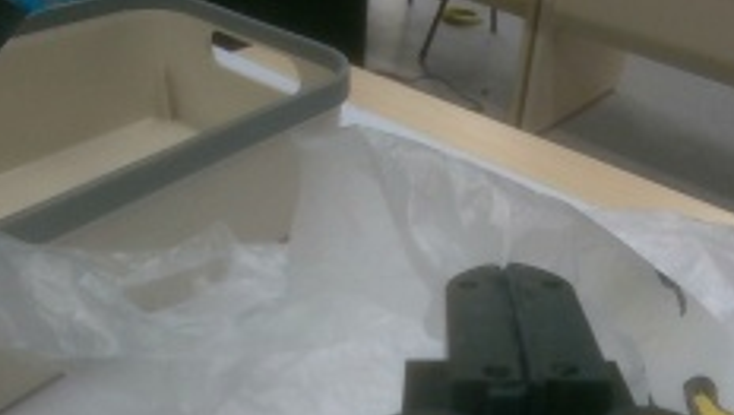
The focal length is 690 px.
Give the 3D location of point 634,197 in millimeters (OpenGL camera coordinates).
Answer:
(195, 7, -487)

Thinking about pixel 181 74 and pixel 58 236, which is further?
pixel 181 74

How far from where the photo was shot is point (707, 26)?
1497mm

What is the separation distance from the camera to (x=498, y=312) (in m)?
0.10

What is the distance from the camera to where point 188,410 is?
0.30 m

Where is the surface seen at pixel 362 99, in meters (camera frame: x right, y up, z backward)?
(-0.002, 0.091, -0.605)

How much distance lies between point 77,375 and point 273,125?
0.481 feet

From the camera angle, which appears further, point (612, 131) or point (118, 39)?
point (612, 131)

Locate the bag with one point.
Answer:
(295,356)

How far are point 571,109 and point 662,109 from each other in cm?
36.4

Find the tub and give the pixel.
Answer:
(58, 194)

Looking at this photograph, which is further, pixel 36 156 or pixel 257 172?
pixel 36 156

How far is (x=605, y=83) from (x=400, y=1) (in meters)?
1.02

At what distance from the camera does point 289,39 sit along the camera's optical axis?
429mm

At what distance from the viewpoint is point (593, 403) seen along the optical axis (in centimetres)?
7.6

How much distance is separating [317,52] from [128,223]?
0.550 ft

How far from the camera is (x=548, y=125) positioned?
2031mm

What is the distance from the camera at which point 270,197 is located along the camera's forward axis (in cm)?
37.5

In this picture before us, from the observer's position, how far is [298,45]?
16.77 inches
